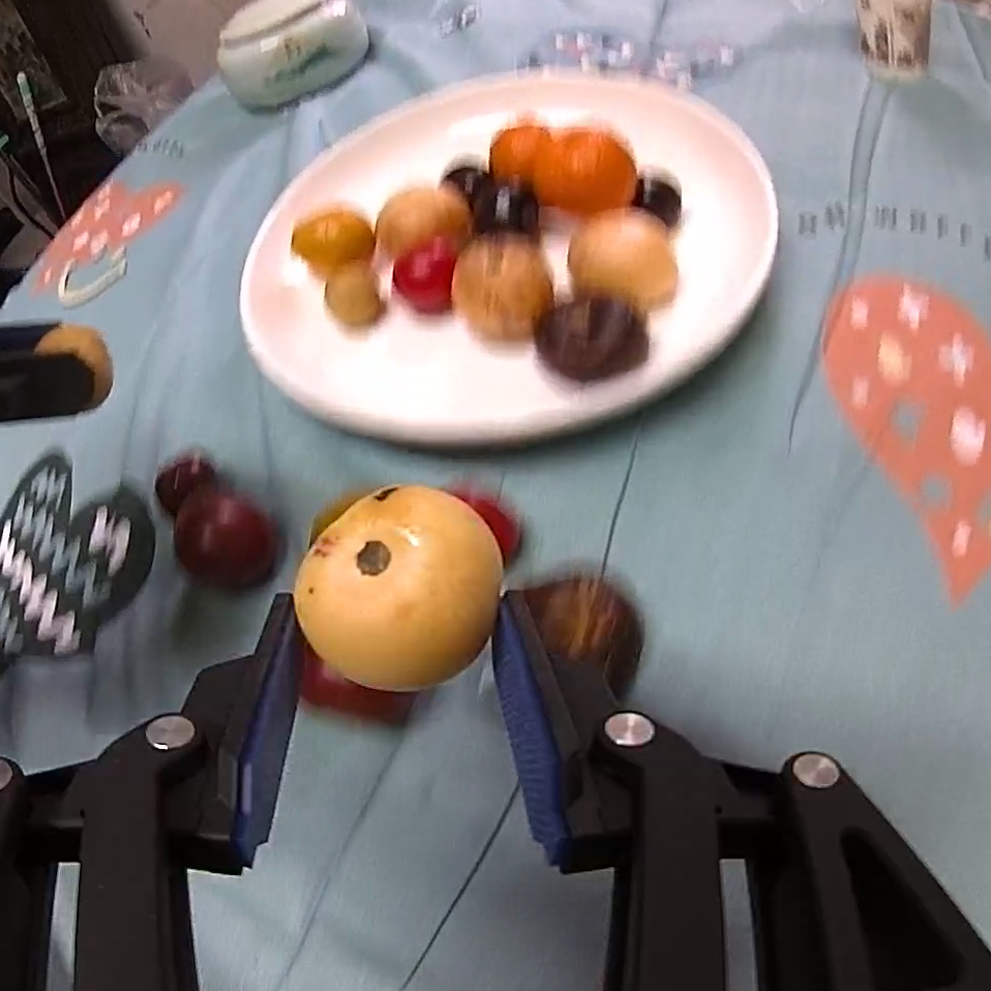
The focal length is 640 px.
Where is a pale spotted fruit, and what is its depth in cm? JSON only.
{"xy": [401, 579], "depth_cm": 10.1}
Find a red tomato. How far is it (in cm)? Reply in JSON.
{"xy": [424, 271], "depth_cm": 26.3}
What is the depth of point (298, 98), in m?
0.48
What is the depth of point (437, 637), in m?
0.10
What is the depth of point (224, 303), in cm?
34.5
